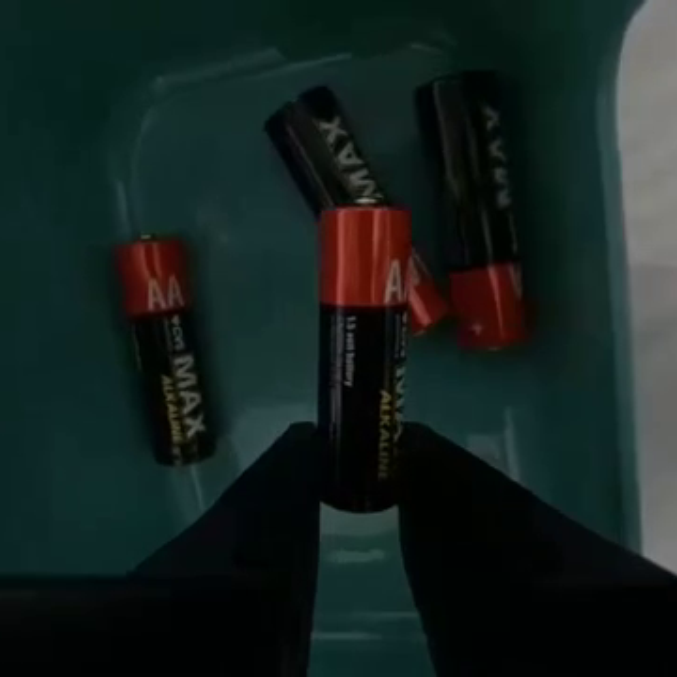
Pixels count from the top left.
> If the photo were mistakenly rotated 180 degrees and then flipped left-to-right, which side of centre would the dark AA battery at x=461, y=100 be on, left or right?
right
> Suppose a camera move to centre the dark AA battery at x=461, y=100 is too small. Which side of centre will the dark AA battery at x=461, y=100 still be on, left or right?
right
